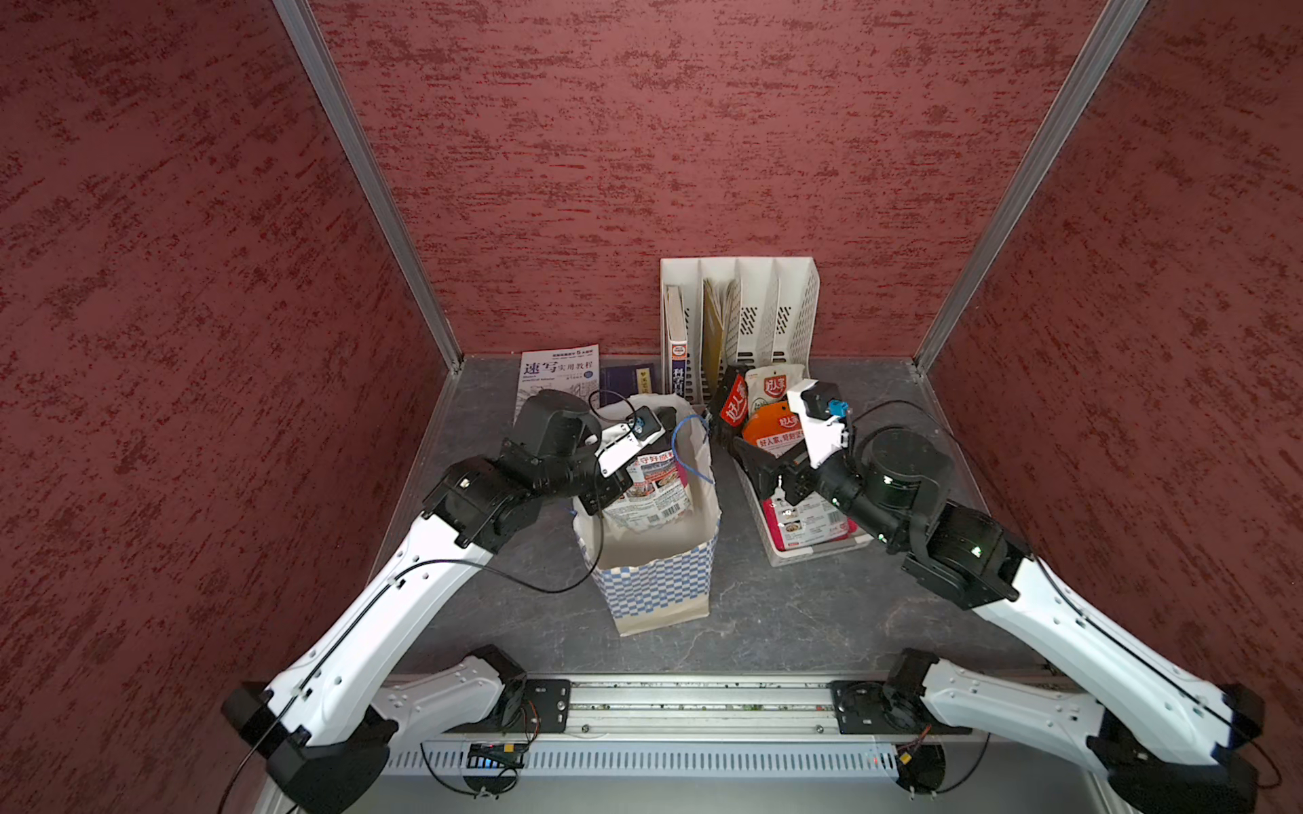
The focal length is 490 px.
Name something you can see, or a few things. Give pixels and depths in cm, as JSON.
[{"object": "aluminium base rail", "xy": [606, 711], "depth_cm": 76.5}, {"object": "dark blue book", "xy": [614, 382], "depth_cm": 117.1}, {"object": "blue white upright book", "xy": [677, 332], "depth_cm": 93.4}, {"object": "brown folders in organizer", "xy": [720, 317], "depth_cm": 98.6}]
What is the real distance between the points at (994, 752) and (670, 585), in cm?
52.7
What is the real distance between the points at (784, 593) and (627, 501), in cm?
34.7
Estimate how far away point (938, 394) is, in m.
1.228
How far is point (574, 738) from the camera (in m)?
0.732
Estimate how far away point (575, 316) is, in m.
1.176
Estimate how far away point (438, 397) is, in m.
1.212
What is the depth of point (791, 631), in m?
0.830
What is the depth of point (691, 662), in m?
0.798
